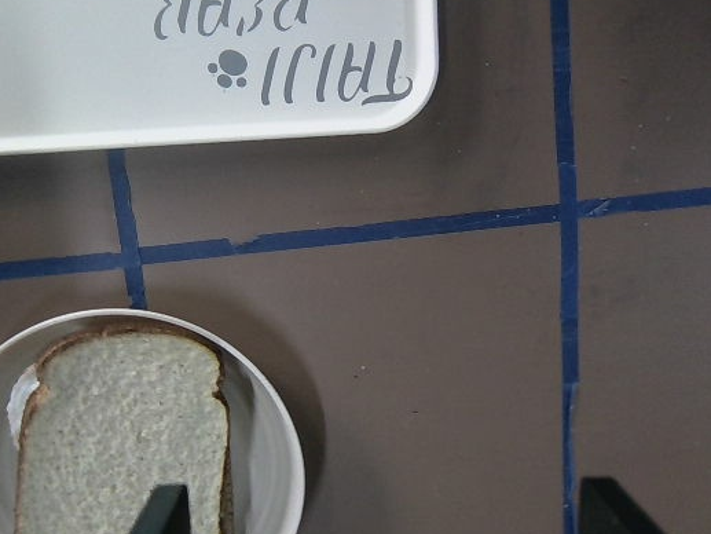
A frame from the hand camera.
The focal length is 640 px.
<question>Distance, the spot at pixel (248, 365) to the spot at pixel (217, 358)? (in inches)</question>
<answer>0.7 inches.</answer>
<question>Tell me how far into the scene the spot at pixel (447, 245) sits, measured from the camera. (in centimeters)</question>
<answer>36.2 centimeters.</answer>
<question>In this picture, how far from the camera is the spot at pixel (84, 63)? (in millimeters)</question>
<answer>329 millimeters.</answer>
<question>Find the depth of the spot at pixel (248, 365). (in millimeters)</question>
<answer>339 millimeters.</answer>
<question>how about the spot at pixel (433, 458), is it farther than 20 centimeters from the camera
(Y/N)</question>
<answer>Y.</answer>
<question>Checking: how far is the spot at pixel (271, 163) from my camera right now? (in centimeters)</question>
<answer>34.6 centimeters.</answer>
